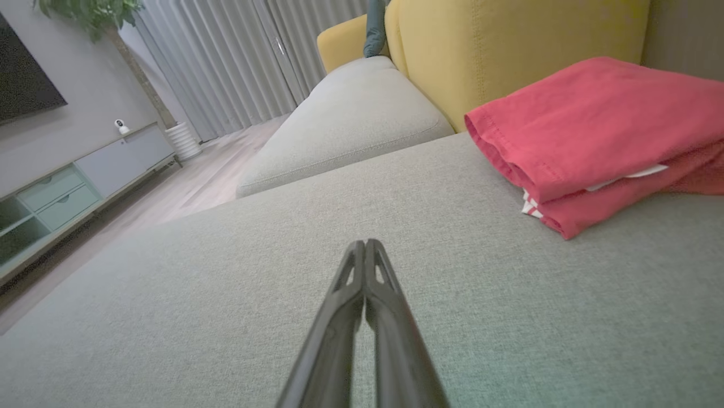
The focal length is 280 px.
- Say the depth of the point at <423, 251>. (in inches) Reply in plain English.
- I'd estimate 8.8 inches.
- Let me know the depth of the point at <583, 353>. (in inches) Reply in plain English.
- 5.5 inches.
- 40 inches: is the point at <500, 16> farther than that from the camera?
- no
